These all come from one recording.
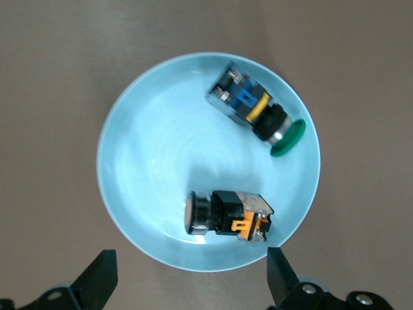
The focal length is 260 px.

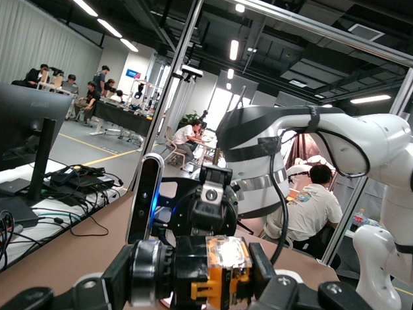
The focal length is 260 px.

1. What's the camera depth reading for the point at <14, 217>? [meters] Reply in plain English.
0.806 metres, roughly.
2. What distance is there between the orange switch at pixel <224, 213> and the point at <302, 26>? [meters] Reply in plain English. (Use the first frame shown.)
That's roughly 0.171 metres.
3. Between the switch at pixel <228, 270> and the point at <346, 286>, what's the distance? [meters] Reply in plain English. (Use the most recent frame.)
They're about 0.051 metres apart.
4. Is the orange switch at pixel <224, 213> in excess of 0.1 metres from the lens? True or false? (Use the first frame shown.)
True
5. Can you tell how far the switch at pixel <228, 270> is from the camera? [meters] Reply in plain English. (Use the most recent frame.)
Around 0.122 metres.
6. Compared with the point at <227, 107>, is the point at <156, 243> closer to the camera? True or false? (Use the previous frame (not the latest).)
False
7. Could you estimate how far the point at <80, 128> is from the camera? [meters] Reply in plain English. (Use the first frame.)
That's 0.220 metres.
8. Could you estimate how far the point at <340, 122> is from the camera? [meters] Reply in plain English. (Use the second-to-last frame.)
About 0.231 metres from the camera.
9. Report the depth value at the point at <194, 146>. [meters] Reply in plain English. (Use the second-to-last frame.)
0.226 metres from the camera.
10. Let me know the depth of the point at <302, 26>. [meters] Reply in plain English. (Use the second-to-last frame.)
Estimated at 0.217 metres.
